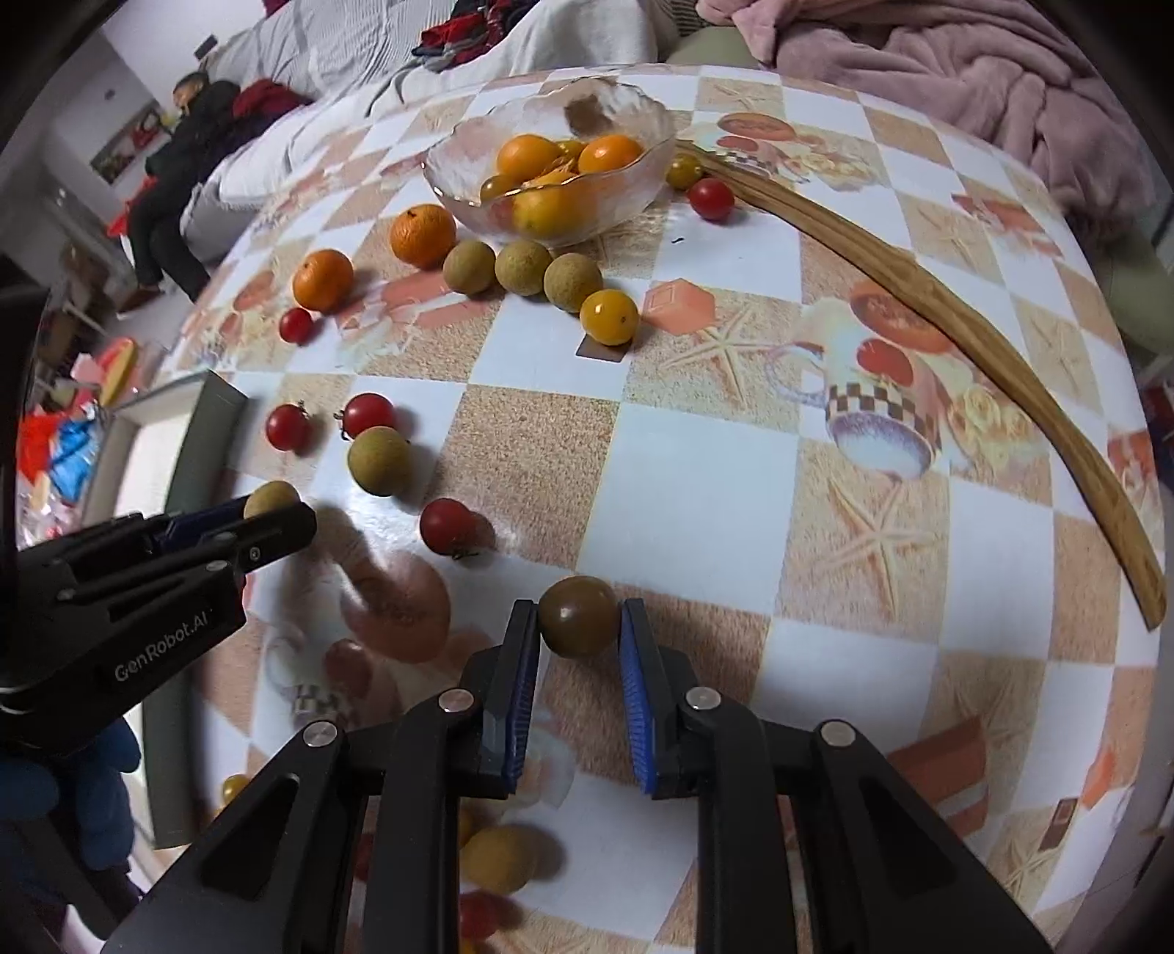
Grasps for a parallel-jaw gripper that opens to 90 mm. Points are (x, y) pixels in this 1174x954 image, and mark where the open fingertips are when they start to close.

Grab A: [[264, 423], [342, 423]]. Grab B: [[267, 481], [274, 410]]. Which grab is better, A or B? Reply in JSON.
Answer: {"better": "A", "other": "slips"}

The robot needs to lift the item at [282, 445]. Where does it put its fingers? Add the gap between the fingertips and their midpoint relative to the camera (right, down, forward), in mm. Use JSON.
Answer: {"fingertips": [[274, 473], [318, 393]], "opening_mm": 45, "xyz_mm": [-137, -33, 189]}

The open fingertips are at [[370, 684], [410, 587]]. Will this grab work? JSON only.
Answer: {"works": false, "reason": "misses"}

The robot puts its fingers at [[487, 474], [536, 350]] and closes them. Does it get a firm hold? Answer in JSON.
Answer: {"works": false, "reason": "misses"}

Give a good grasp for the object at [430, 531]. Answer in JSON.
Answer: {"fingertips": [[429, 583], [481, 480]]}

